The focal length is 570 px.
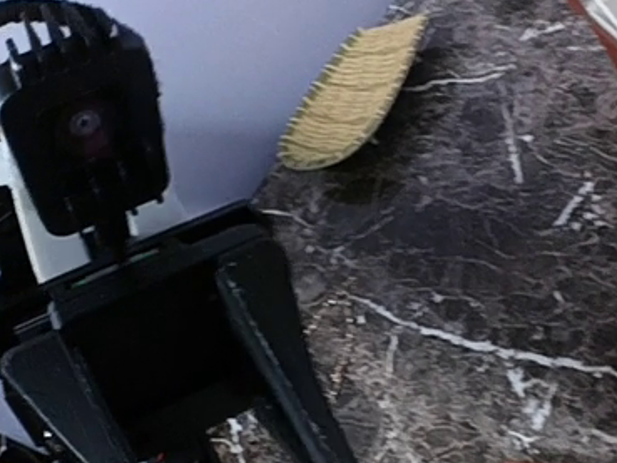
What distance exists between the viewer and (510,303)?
34.3 cm

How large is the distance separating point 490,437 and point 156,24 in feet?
1.909

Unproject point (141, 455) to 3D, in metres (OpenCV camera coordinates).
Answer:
(-0.055, 0.074, 0.175)

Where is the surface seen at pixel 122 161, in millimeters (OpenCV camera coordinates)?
(-45, -17, 134)

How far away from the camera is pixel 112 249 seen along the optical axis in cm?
17.4

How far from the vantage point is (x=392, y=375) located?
38.5cm

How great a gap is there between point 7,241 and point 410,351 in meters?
0.267

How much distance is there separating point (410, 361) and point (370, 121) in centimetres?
26.0

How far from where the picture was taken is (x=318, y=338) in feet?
1.522

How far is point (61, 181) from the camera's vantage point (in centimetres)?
12.7

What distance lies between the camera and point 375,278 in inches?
17.89

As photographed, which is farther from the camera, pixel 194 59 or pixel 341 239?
pixel 194 59

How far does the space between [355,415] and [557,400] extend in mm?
150

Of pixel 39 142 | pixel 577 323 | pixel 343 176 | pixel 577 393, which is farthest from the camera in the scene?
pixel 343 176

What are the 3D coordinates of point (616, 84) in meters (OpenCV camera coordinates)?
(0.223, -0.106, 0.365)

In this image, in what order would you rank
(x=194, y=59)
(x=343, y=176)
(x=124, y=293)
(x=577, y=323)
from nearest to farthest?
(x=124, y=293)
(x=577, y=323)
(x=343, y=176)
(x=194, y=59)

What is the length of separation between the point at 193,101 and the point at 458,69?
33.5 cm

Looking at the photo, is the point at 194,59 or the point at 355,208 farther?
the point at 194,59

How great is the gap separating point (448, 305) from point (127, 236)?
0.259 m

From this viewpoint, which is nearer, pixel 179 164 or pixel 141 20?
pixel 141 20

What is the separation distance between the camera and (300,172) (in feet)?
2.117

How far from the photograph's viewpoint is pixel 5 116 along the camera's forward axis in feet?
0.349

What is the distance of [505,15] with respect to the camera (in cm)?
51.2
